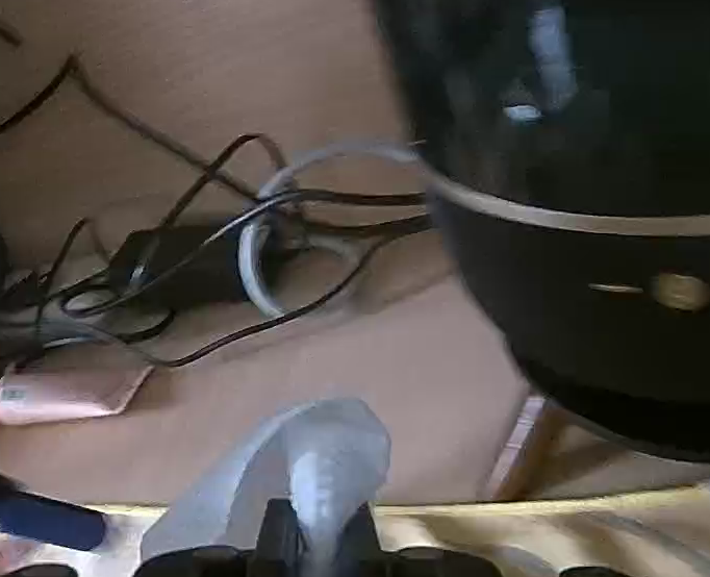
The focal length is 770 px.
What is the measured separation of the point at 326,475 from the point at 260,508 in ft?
0.048

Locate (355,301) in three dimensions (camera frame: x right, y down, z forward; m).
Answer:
(0.000, 0.008, 0.462)

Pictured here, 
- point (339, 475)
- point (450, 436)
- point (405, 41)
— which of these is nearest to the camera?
point (339, 475)

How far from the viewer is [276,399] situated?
412mm

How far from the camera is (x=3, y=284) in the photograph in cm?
57.7

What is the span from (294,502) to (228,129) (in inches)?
15.26

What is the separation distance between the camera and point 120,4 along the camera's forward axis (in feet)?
1.484

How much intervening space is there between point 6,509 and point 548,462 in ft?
0.723

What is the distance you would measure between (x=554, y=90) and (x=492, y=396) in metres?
0.198

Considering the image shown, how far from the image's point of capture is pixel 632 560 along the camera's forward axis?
0.855 ft

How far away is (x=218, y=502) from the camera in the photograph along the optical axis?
145 mm

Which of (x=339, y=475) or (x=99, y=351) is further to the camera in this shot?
(x=99, y=351)

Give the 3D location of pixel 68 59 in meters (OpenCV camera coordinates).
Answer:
(-0.190, -0.156, 0.481)

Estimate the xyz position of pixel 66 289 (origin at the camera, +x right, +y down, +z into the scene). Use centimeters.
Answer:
(-21.0, -0.1, 53.9)

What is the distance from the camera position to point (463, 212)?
23.1cm

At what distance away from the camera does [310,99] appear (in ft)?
1.539

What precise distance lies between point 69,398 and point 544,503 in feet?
0.964

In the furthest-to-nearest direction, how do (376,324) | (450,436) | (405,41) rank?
(376,324) > (450,436) > (405,41)

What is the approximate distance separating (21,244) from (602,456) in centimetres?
47.0

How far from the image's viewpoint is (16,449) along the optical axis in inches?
17.62

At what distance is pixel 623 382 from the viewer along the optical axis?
229mm

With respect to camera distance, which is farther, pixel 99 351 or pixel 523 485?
pixel 99 351

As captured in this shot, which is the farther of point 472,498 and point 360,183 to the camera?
point 360,183
